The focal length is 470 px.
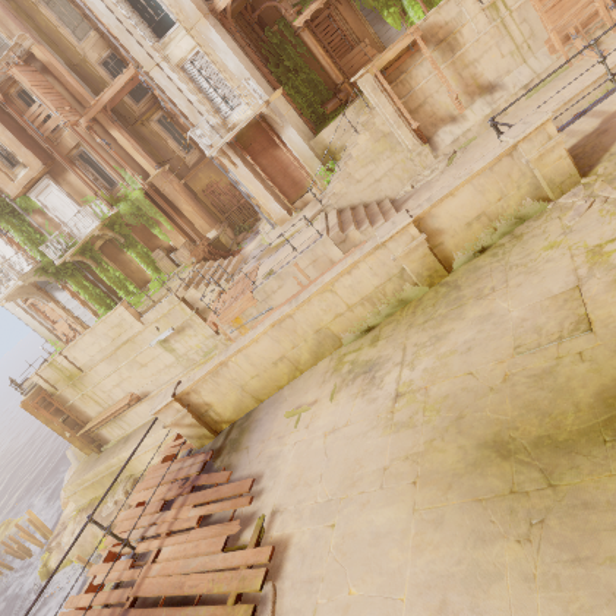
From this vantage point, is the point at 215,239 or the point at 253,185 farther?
the point at 215,239

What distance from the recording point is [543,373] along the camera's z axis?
4771 mm

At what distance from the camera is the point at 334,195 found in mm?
18632

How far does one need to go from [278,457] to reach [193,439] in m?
2.62

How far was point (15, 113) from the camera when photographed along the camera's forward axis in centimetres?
2344

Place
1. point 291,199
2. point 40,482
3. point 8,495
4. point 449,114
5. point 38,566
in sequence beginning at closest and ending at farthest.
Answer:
point 449,114 < point 291,199 < point 38,566 < point 40,482 < point 8,495

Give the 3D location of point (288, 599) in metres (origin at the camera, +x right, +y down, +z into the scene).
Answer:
(-0.19, 2.99, 5.04)

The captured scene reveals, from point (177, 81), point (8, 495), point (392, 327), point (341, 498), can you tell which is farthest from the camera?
point (8, 495)

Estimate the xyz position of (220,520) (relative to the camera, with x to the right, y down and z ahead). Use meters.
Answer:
(-1.24, 3.01, 6.96)

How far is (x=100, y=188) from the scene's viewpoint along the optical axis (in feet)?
83.2

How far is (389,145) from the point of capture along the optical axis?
697 inches

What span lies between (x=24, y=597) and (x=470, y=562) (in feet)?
118

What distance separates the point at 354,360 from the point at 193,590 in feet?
12.2

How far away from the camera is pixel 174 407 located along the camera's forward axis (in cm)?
870

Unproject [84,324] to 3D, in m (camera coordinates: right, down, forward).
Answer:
(-13.95, 0.89, 29.95)

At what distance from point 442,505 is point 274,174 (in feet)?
60.8

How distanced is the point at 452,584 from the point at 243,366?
518cm

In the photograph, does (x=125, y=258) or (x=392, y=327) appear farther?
(x=125, y=258)

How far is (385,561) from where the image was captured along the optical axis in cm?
454

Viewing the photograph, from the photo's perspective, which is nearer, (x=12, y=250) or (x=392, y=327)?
(x=392, y=327)

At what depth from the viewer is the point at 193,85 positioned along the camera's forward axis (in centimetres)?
1948

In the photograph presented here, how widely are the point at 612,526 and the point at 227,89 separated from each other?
2010 cm

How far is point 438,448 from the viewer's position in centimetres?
506
